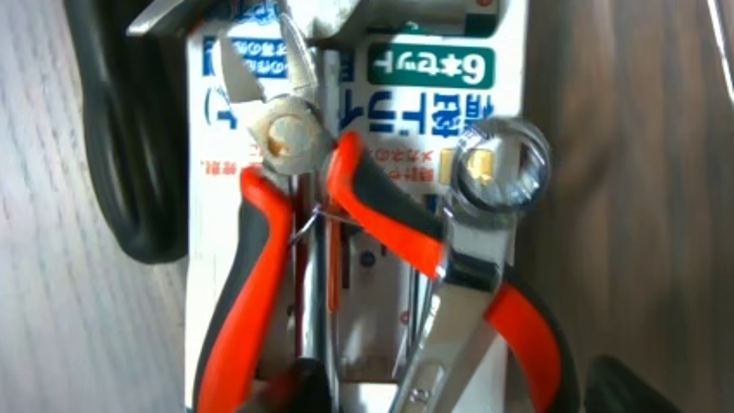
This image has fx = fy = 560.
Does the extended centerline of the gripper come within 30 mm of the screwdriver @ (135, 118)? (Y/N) N
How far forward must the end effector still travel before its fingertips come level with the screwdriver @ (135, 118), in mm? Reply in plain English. Close to 53 mm.
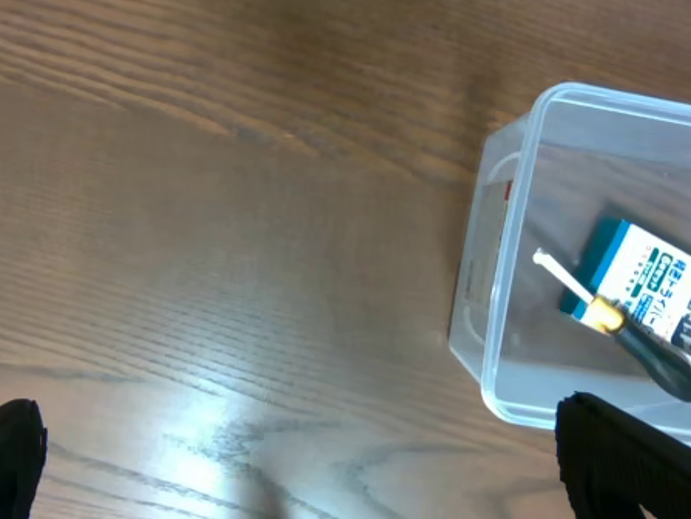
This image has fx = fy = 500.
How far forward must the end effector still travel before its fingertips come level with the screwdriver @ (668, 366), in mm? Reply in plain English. Close to 204 mm.
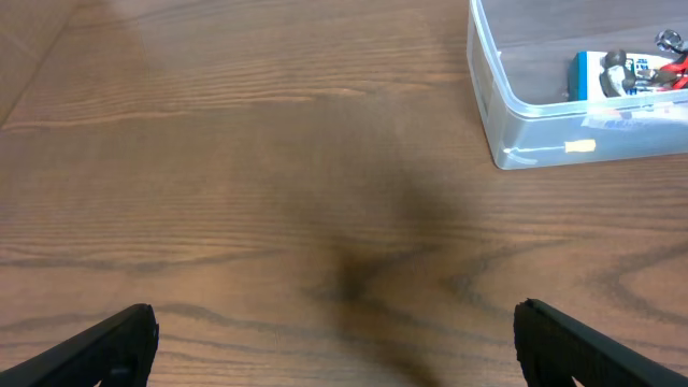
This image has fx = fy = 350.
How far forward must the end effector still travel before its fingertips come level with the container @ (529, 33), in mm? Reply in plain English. Close to 350 mm.
